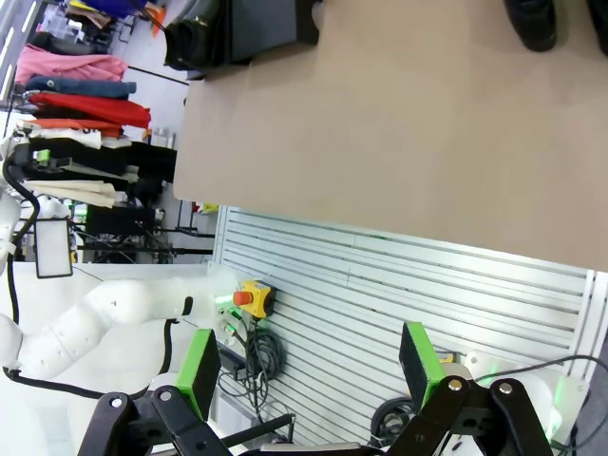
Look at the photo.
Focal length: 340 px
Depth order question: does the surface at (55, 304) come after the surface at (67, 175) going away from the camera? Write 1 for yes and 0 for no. 0
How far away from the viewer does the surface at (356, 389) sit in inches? 28.2
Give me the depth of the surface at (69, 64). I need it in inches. 57.0
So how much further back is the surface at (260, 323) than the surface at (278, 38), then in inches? 11.8
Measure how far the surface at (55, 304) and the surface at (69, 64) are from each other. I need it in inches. 51.2
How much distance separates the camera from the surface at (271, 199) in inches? 28.3
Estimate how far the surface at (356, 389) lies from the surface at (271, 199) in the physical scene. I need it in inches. 18.1
